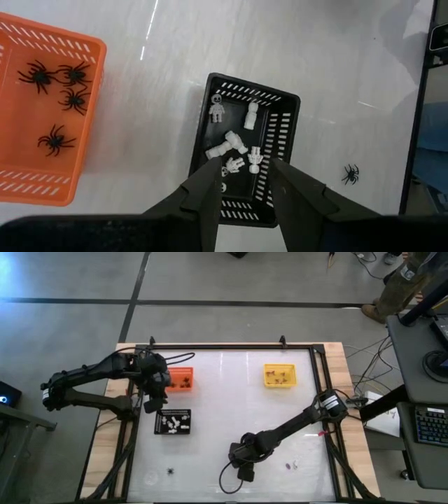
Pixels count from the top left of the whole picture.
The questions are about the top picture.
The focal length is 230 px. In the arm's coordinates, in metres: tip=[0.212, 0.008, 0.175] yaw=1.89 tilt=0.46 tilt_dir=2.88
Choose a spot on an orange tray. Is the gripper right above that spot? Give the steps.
Orange tray: at (28, 180)
Going straight down, the gripper lands at: (196, 148)
Error right in the image ≈ -0.166 m
Error up in the image ≈ -0.027 m
Image right, in the arm's axes = (cos(yaw), sin(yaw)) = (cos(1.89), sin(1.89)) = (-0.314, 0.949)
Image up, in the arm's axes = (-sin(yaw), cos(yaw)) = (-0.949, -0.314)
Move = error right × image right + error up × image up = -0.166 × (-0.314, 0.949) + (-0.027) × (-0.949, -0.314) = (0.078, -0.149) m
Target = tip + move = (0.212, 0.008) + (0.078, -0.149) = (0.290, -0.141) m
Distance to move = √(0.078² + (-0.149)²) = 0.168 m
Lined up (within 0.02 m)? 0.168 ≥ 0.02, so no
